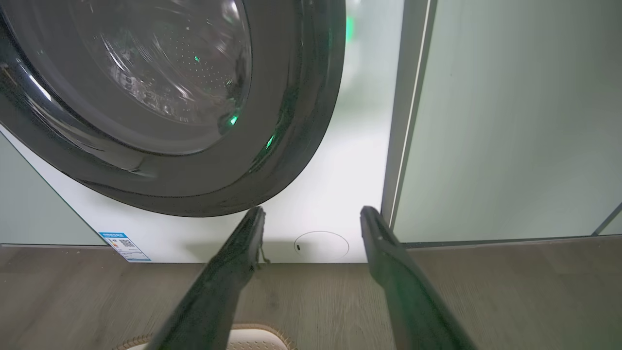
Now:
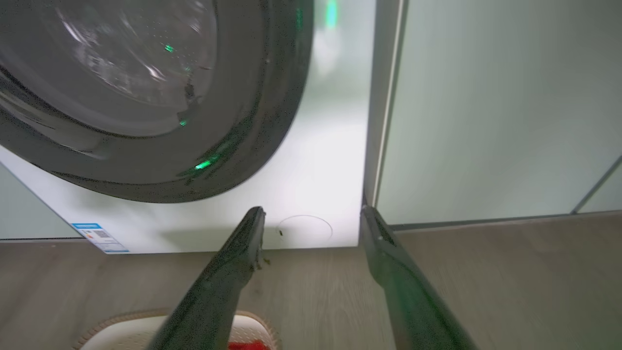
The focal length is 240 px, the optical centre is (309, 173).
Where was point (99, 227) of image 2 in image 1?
[125, 237]
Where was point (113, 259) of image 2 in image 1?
[135, 267]
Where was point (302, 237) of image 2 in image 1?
[318, 253]
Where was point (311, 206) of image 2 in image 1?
[329, 222]
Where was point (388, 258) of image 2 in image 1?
on the gripper
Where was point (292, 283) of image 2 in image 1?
[308, 297]
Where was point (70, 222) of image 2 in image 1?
[97, 231]
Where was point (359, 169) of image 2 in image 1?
[378, 189]
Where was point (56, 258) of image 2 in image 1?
[80, 264]
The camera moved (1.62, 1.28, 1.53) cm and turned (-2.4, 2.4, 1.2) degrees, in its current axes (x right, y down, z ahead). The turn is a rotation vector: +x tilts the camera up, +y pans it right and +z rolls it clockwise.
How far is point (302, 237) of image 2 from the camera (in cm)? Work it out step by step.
In image 1: (318, 253)
Lens distortion: small
With the camera's turn undone = (318, 253) rotated by (2.4, -2.4, -1.2) degrees = (309, 242)
Disparity in x = 309 - 302 = 7 px, too small to triangulate
Estimated depth ≈ 48.9 cm
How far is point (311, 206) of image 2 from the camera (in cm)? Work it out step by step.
In image 1: (329, 222)
Lens distortion: small
With the camera's turn undone = (329, 222) rotated by (2.4, -2.4, -1.2) degrees = (320, 211)
Disparity in x = 320 - 311 = 9 px, too small to triangulate
Estimated depth ≈ 42.5 cm
